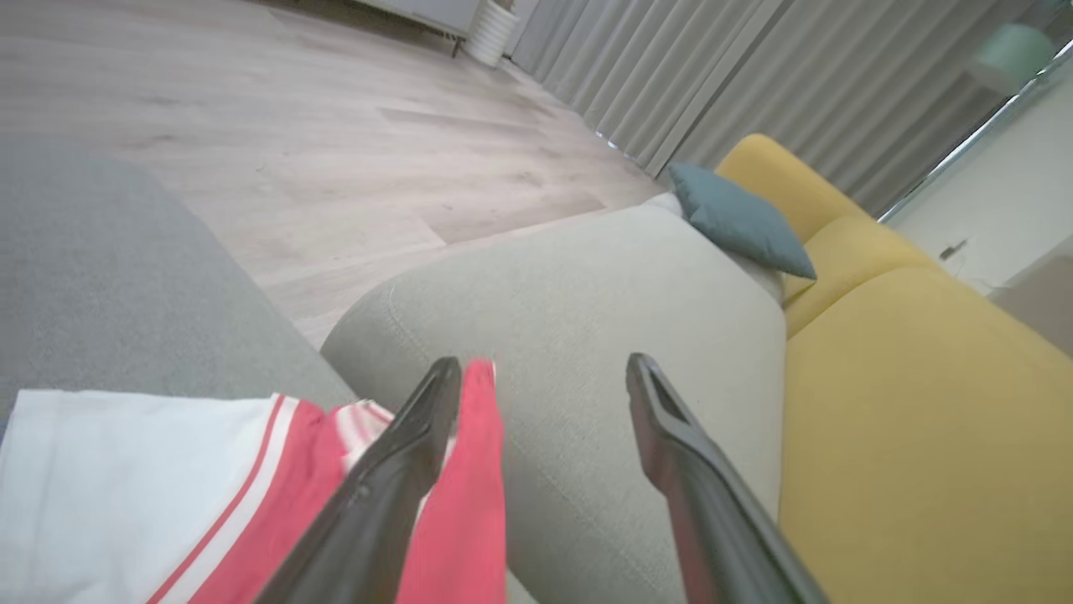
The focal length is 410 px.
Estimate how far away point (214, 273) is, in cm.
32.9
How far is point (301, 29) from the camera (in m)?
1.682
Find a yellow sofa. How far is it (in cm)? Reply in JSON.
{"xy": [922, 419], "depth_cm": 50.3}
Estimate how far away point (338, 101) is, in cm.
141.3
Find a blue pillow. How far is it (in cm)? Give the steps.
Position in the image: (738, 221)
Edge pixels: (673, 186), (809, 259)
Apparent size = sqrt((809 - 673)**2 + (259 - 186)**2) = 154 px
True size ~ 50.3 cm
Depth = focal length * true size / apparent size = 410 * 50.3 / 154 = 133.9 cm
